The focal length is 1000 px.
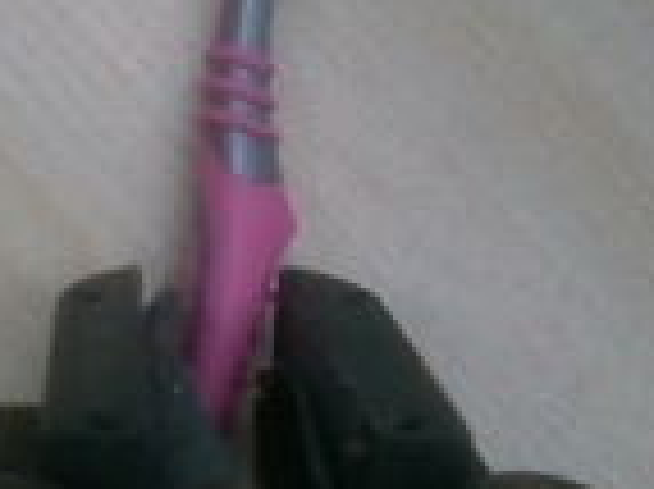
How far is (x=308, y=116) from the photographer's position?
0.122 meters

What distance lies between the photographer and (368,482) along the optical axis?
0.072 meters

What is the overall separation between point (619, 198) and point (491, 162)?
16 millimetres

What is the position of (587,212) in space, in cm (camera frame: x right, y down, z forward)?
(3.0, -0.4, 12.9)

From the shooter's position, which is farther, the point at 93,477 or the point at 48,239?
the point at 48,239

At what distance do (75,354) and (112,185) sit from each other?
42 millimetres

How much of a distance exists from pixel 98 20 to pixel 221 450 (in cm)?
5.7

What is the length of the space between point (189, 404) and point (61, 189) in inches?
1.54

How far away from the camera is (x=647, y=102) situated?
132mm

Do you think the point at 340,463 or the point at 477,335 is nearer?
the point at 340,463

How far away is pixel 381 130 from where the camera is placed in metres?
0.124

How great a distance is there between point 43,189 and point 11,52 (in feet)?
0.055

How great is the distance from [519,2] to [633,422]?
0.173 ft

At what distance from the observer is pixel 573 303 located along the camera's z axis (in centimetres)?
12.8

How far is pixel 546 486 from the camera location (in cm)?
7.5

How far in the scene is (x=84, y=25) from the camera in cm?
11.7

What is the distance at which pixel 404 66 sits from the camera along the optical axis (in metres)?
0.125

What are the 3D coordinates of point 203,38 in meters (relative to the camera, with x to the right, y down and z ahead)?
(-0.015, -0.025, 0.120)

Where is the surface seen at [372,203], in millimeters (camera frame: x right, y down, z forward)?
(5, -5, 123)

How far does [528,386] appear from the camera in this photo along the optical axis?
0.412 ft
